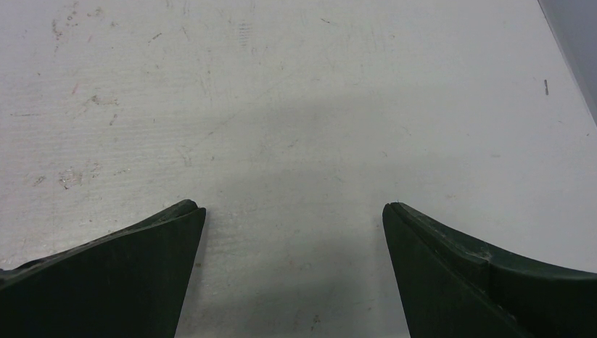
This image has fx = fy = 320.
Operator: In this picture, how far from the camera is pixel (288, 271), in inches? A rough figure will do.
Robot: 6 in, roughly.
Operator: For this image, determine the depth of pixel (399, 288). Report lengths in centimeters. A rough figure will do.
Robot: Pixel (399, 288) sits about 13 cm away.
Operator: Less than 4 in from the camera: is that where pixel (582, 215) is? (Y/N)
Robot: N
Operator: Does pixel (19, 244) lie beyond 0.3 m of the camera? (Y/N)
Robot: N
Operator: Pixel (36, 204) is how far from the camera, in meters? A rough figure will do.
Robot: Approximately 0.15 m.
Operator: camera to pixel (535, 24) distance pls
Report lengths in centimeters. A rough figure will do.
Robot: It's about 25 cm away.
